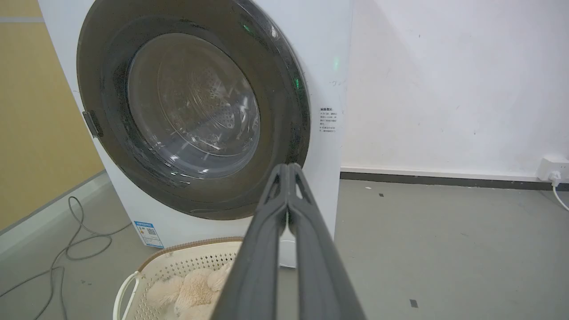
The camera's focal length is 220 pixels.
measured distance the white wall at 445,88 to the door at 285,133: 734 millimeters.
the white wall at 445,88 depth: 778 millimeters.
distance from the spot at pixel 518,69 to the spot at pixel 93,297: 1526 millimeters.
camera range to the spot at pixel 85,252: 738 millimeters.
estimated 3D distance, the spot at pixel 94,37 to the spot at pixel 115,204: 847 millimeters.
camera-to-door at 285,133 distance: 391 millimeters.
farther from lens, the spot at pixel 433,32 or the spot at pixel 93,297: The spot at pixel 433,32.
the spot at pixel 115,204 distance to camera: 969 millimeters.
